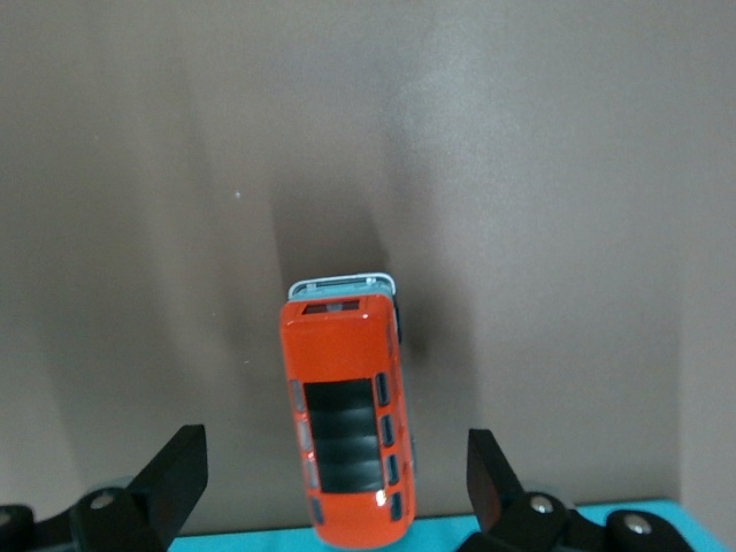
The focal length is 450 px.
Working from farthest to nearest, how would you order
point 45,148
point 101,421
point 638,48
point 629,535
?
point 101,421, point 45,148, point 638,48, point 629,535

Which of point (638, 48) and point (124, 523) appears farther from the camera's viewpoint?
point (638, 48)

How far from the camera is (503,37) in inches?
7.64

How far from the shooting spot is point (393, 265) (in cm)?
21.7

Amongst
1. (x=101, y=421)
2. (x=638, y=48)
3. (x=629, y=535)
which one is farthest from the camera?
(x=101, y=421)

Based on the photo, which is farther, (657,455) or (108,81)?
(657,455)

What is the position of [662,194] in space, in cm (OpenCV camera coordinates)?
(13.6, -3.9, 20.5)

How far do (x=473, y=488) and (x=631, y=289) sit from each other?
136mm

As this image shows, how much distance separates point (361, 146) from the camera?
0.206m

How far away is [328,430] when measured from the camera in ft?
0.567

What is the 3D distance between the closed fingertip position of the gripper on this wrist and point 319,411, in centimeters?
1.5

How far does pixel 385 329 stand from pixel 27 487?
242 mm

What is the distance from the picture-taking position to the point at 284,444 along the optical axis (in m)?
0.240

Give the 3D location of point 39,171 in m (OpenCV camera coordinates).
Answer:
(-0.162, -0.052, 0.216)

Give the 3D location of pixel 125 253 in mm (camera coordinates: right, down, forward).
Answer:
(-123, -12, 222)

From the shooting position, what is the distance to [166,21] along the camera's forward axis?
0.199 metres

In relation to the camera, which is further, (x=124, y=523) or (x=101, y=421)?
(x=101, y=421)

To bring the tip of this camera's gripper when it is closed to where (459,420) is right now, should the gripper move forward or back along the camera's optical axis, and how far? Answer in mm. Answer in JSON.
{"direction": "forward", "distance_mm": 69}

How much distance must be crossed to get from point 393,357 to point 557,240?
0.324 ft

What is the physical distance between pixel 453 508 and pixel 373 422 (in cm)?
11.1

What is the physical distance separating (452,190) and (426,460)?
0.143 metres

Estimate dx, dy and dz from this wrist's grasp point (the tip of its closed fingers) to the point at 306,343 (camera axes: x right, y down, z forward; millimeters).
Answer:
(-13, -35, 3)

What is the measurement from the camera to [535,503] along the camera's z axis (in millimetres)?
104

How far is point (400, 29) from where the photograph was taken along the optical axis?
195 millimetres

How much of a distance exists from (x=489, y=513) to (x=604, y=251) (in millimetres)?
143

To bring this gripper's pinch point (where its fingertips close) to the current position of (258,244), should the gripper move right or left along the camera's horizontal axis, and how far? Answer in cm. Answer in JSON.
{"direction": "left", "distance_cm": 4.4}

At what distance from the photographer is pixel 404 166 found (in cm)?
20.7
